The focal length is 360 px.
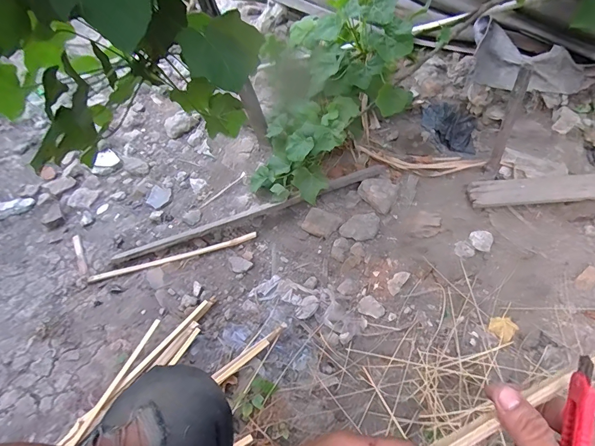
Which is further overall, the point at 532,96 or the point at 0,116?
the point at 0,116

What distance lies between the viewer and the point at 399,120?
1.279 meters

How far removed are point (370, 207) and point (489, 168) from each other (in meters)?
0.384

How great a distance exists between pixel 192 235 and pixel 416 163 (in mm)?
763

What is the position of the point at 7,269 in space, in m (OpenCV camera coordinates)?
(-0.850, 0.137, 1.132)

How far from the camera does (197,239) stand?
1.154m

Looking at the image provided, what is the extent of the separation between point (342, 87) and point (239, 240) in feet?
1.870

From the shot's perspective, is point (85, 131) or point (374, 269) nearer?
point (85, 131)

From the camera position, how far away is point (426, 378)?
0.802 meters

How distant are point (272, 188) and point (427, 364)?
2.181 feet

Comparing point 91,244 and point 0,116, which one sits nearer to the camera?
point 91,244

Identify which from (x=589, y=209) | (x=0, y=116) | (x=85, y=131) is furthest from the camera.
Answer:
(x=0, y=116)

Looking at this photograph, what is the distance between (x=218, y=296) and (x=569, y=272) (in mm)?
930

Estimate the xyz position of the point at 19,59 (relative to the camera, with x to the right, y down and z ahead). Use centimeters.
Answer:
(-39.2, -23.1, 54.2)

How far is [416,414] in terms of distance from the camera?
76.2 centimetres

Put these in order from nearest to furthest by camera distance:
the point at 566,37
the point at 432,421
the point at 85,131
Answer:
the point at 85,131 → the point at 432,421 → the point at 566,37

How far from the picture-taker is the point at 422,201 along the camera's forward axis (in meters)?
1.091

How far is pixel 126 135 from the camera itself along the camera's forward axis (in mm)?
1508

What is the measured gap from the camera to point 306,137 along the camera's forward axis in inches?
40.53

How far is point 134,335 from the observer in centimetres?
96.2

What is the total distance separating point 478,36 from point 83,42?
1162 millimetres

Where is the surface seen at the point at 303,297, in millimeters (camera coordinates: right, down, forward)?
(18, 202, 988)

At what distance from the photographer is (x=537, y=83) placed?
1.117 m
